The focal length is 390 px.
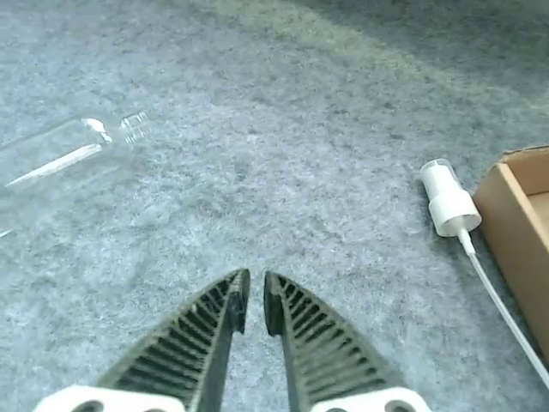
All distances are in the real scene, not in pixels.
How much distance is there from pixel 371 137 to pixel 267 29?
13.1 centimetres

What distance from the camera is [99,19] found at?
1.029 ft

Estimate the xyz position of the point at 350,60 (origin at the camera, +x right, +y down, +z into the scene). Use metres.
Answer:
(0.048, -0.108, 0.286)

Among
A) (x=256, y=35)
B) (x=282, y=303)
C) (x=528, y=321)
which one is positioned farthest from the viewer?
(x=256, y=35)

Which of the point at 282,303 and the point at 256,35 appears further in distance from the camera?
the point at 256,35

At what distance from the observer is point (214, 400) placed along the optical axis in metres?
0.088

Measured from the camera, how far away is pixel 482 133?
0.249 metres

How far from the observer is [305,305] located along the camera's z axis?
4.34 inches

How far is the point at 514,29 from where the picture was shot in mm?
301

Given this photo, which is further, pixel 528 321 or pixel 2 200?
pixel 2 200

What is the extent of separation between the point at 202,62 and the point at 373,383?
0.262 m

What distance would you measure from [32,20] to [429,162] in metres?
0.330

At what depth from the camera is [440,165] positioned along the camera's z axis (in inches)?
8.55

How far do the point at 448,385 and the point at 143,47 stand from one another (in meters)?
0.296

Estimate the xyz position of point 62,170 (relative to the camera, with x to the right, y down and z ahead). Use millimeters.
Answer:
(-136, -22, 238)

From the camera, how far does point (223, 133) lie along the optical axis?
0.252 m

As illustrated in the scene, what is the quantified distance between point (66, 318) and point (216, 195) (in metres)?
0.098

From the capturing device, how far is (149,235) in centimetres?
21.5

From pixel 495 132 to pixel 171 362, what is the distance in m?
0.244

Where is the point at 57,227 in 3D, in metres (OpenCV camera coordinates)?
(-0.128, 0.011, 0.218)

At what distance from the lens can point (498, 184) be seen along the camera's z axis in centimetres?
18.9

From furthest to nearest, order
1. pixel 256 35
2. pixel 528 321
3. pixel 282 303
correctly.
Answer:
pixel 256 35, pixel 528 321, pixel 282 303

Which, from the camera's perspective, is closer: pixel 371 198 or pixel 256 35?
pixel 371 198
